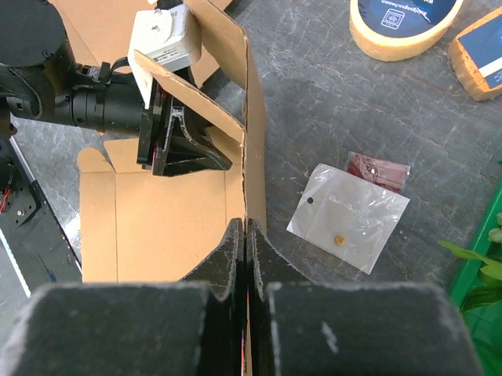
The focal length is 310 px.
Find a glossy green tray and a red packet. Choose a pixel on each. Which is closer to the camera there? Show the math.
Glossy green tray: at (483, 320), depth ≈ 30.5 cm
Red packet: at (389, 175), depth ≈ 34.1 cm
Depths: 30.5 < 34.1
Closer: glossy green tray
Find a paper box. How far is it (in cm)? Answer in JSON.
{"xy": [150, 227], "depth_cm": 41.0}
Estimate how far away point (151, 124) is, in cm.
26.2
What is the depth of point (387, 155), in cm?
34.6
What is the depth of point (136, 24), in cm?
21.7
